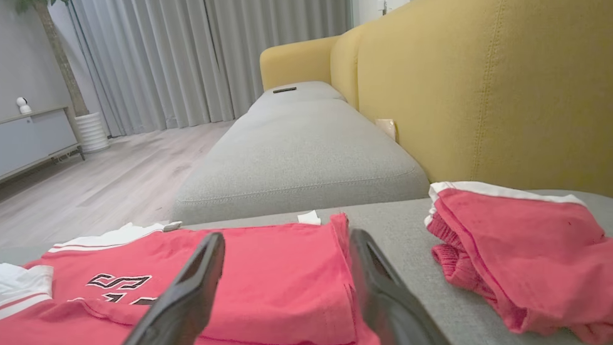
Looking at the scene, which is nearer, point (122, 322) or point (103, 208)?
point (122, 322)

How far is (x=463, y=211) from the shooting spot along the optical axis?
25.6cm

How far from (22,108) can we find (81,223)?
6.290 feet

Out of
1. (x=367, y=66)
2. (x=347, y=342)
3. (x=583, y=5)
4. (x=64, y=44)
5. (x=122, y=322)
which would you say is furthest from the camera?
(x=64, y=44)

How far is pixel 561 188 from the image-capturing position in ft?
1.839

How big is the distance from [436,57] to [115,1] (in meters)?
3.910

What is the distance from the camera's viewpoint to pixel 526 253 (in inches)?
8.80

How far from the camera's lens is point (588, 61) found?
0.492 m

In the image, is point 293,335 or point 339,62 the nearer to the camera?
point 293,335

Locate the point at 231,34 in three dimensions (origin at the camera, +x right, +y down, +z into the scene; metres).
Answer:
(-0.828, -1.506, 3.568)

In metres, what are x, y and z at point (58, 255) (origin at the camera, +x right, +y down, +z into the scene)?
(-0.322, 0.106, 0.362)

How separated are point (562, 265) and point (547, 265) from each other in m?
0.010

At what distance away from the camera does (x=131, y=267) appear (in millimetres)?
311

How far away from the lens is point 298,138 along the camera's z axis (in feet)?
2.764

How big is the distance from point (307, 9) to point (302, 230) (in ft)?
11.985

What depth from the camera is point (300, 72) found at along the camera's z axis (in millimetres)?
2863

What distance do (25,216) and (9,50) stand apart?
187.6cm

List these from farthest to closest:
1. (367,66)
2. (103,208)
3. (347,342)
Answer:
(103,208) > (367,66) > (347,342)

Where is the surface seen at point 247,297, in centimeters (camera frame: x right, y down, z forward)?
(-5.0, 10.4, 24.5)

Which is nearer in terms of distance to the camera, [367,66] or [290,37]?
[367,66]

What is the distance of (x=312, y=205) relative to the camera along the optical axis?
61.2 cm

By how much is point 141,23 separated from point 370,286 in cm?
418.0

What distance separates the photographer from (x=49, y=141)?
94.05 inches
